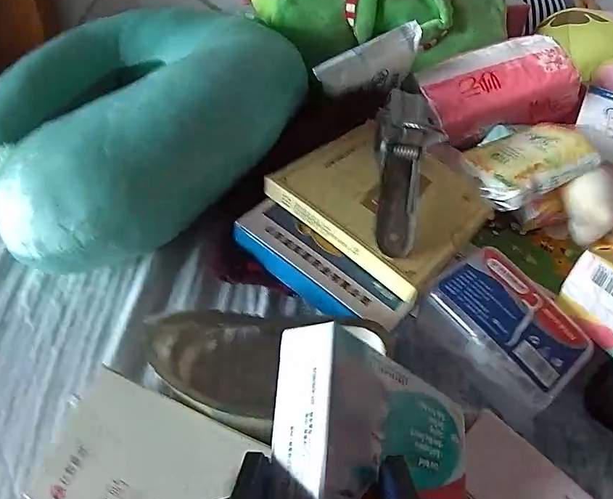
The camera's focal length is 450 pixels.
farther object (point (537, 120) | point (224, 380)):
Point (537, 120)
camera depth of point (548, 144):
24 centimeters
measured distance point (537, 120) to point (315, 104):
16 centimeters
farther target (point (208, 484), point (315, 104)):
Point (315, 104)
point (573, 479) distance to camera:
19 centimeters
point-to-point distance point (573, 479)–point (224, 380):
20 centimeters
camera range to point (88, 183):
21 centimeters
